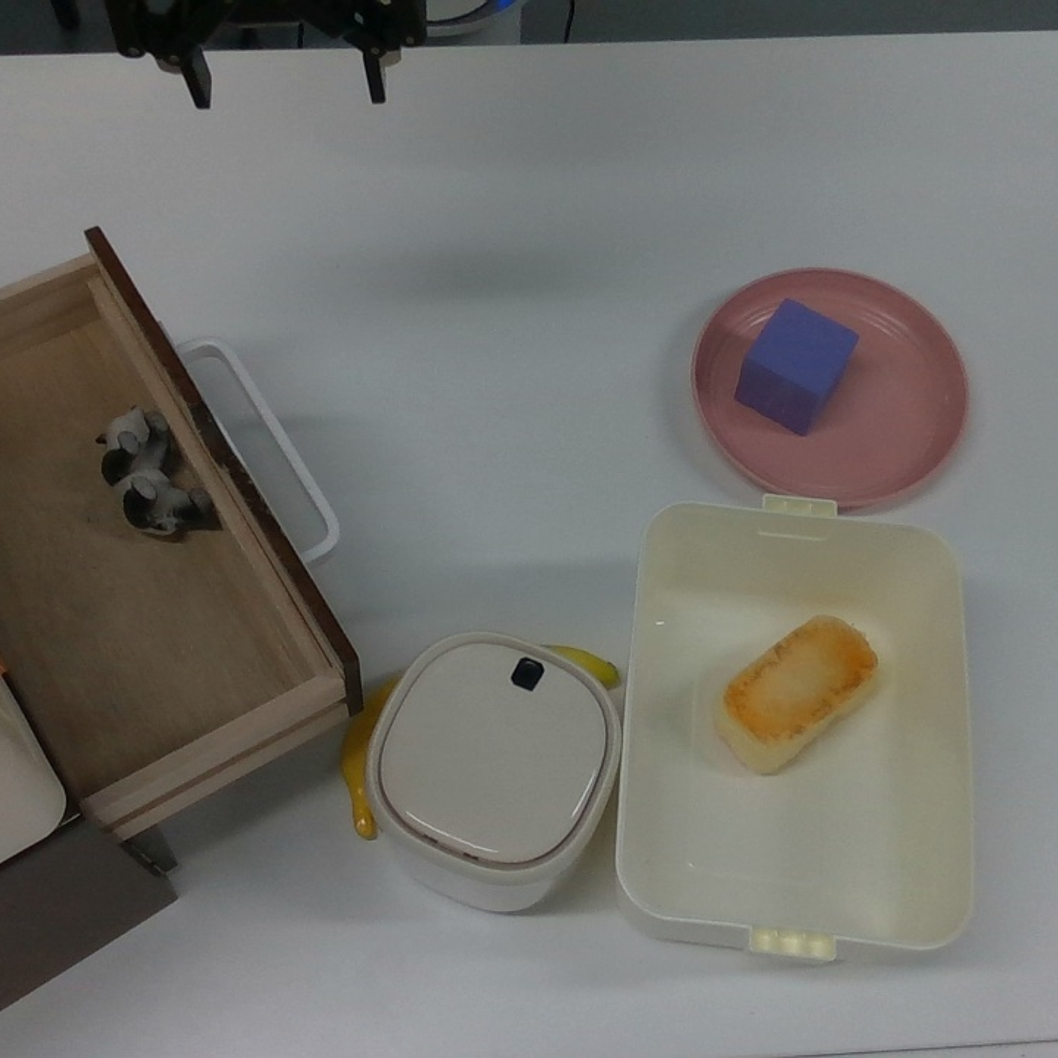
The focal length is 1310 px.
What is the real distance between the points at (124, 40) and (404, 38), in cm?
13.6
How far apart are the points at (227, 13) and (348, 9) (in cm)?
5.8
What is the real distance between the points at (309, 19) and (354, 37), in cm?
2.7
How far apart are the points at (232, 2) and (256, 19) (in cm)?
2.4
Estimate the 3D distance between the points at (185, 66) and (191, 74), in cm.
0.6
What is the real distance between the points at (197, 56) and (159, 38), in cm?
3.2
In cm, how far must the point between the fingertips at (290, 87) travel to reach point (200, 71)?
4.6
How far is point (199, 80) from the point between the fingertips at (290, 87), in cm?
4.7
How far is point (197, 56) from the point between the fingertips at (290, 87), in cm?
4.9
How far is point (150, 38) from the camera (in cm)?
64.3
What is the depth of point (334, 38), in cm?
63.1
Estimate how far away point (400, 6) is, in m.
0.618
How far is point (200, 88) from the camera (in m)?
0.676
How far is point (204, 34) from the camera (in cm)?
62.6
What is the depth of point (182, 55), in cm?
64.8
